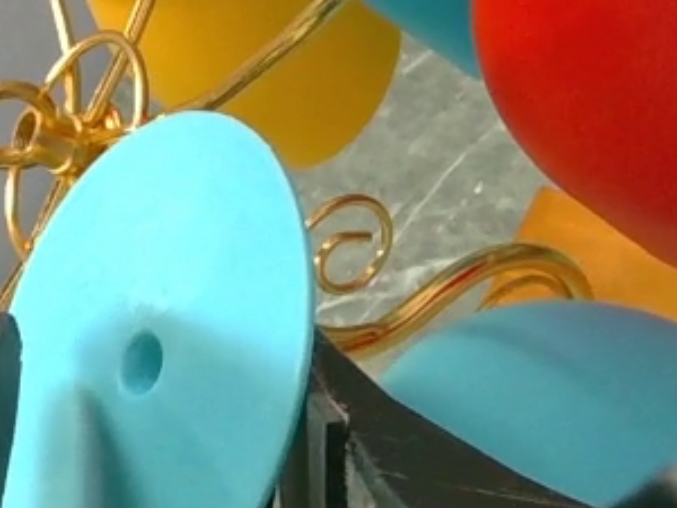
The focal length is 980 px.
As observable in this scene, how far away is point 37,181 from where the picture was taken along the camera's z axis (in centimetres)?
84.0

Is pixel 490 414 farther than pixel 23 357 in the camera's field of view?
Yes

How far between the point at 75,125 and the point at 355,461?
0.14 metres

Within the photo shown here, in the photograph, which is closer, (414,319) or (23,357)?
(23,357)

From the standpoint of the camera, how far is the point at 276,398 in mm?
115

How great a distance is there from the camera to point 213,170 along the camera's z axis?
5.29 inches

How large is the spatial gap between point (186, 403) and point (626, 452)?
89 millimetres

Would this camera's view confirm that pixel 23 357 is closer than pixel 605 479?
Yes

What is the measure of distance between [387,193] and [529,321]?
0.40 meters

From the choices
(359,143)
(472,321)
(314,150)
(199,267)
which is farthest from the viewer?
(359,143)

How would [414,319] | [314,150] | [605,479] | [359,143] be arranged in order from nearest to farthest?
1. [605,479]
2. [414,319]
3. [314,150]
4. [359,143]

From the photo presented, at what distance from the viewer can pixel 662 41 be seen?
200 millimetres

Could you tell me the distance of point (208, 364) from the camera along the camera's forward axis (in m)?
0.12

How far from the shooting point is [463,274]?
1.033ft

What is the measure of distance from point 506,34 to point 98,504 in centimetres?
12.6

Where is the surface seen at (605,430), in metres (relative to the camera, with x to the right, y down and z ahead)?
(0.045, 0.030, 0.180)

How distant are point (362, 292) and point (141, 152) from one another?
17.24 inches

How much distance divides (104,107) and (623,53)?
108 mm

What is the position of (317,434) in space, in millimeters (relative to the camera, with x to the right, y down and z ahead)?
(-3, 18, 101)

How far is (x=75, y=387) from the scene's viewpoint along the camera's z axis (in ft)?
0.46

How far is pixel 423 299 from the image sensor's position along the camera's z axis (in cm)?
30.9

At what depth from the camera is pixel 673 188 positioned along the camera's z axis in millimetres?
223

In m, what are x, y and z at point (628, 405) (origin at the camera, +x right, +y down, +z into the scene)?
(0.050, 0.026, 0.184)
